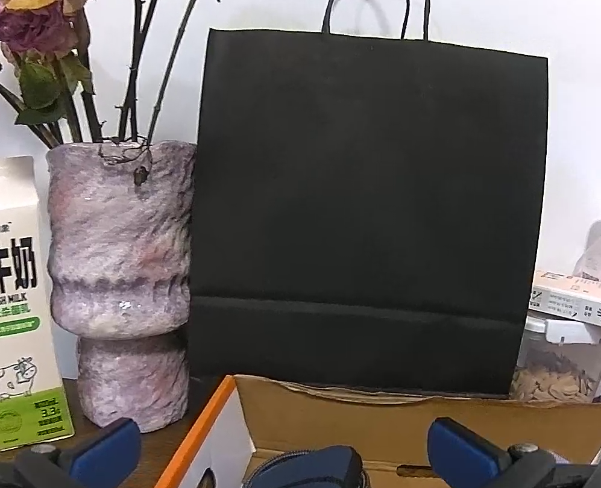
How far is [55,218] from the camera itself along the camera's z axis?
0.990 feet

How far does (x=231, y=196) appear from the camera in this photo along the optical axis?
31.1 centimetres

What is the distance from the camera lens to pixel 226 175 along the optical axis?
0.309m

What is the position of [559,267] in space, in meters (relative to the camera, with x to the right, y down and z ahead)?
(0.274, 0.016, 0.421)

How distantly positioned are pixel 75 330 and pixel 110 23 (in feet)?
1.012

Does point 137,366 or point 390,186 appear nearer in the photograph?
point 390,186

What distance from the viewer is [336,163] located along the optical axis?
12.00 inches

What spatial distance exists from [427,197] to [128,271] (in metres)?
0.216

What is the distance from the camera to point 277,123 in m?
0.304

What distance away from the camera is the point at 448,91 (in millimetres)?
291

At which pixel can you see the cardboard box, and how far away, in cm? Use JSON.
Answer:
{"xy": [408, 422], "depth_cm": 30.4}

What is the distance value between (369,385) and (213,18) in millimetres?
361

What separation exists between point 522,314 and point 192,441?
24.8 cm

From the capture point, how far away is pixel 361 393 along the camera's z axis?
1.007 feet

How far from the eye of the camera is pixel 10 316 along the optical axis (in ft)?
0.925

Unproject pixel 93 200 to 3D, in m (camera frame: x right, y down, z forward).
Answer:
(-0.144, -0.034, 0.292)

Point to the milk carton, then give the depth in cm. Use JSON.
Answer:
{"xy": [7, 307], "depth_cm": 28.0}

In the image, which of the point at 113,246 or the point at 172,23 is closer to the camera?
the point at 113,246

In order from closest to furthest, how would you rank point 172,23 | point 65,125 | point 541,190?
point 541,190 < point 65,125 < point 172,23
